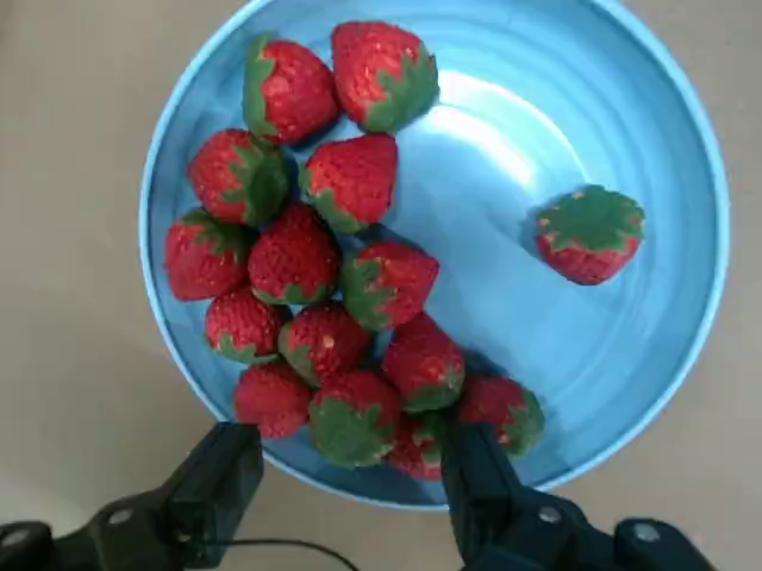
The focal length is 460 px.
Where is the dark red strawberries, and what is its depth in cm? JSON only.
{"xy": [322, 287], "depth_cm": 15.9}
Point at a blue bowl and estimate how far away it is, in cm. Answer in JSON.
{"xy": [668, 179], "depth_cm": 14.7}
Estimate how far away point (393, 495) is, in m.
0.190
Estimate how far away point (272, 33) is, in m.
0.143
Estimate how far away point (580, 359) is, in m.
0.180
